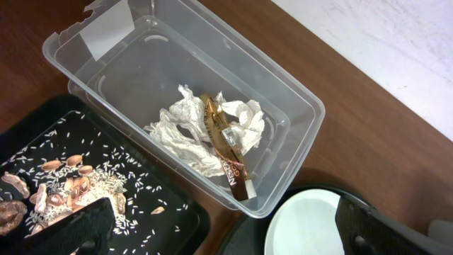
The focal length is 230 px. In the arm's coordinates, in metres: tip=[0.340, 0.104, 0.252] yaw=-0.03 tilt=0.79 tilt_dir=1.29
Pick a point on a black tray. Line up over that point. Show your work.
Black tray: pixel (180, 226)
Where the gripper would land: (182, 202)
Gap right in the picture ≈ -0.001 m
Gap up in the picture ≈ -0.033 m
Picture right, in the arm's axes = (cos(yaw), sin(yaw)) = (cos(-0.03), sin(-0.03)) = (1.000, -0.030)
Picture up, in the arm's axes = (-sin(yaw), cos(yaw)) = (0.030, 1.000)
Move = gap right · picture right + gap up · picture up = -0.001 · (1.000, -0.030) + (-0.033) · (0.030, 1.000) = (-0.002, -0.033) m
New position = tip + move = (0.340, 0.104) + (-0.002, -0.033) = (0.338, 0.071) m
Length of the move = √((-0.002)² + (-0.033)²) = 0.033 m
Lined up before moving (within 0.02 m)? 0.033 ≥ 0.02, so no
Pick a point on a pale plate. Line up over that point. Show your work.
Pale plate: pixel (302, 231)
Where the gripper would land: (182, 202)
Gap right in the picture ≈ 0.193 m
Gap up in the picture ≈ -0.043 m
Picture right, in the arm's axes = (cos(yaw), sin(yaw)) = (cos(-0.03), sin(-0.03)) = (1.000, -0.030)
Picture up, in the arm's axes = (-sin(yaw), cos(yaw)) = (0.030, 1.000)
Move = gap right · picture right + gap up · picture up = 0.193 · (1.000, -0.030) + (-0.043) · (0.030, 1.000) = (0.192, -0.049) m
New position = tip + move = (0.340, 0.104) + (0.192, -0.049) = (0.532, 0.055) m
Length of the move = √(0.192² + (-0.049)²) = 0.198 m
Lined up before moving (within 0.02 m)? 0.198 ≥ 0.02, so no
